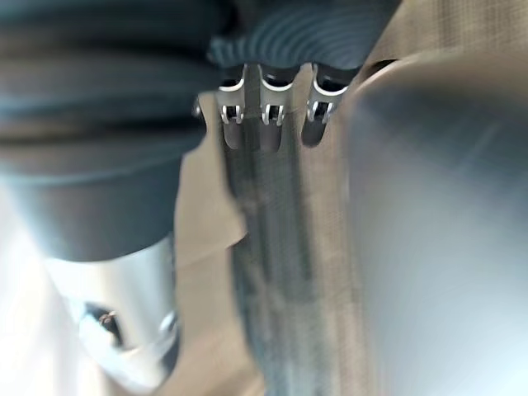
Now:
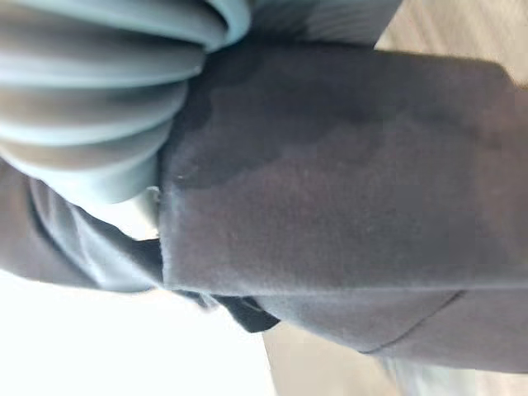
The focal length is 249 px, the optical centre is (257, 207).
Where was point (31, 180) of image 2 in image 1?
out of view
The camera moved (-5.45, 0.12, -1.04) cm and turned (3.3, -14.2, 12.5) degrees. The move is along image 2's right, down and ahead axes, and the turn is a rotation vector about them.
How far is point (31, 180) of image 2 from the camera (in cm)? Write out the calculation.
Same point in image 1: out of view, so can't triangulate
Estimated depth: about 9.7 cm
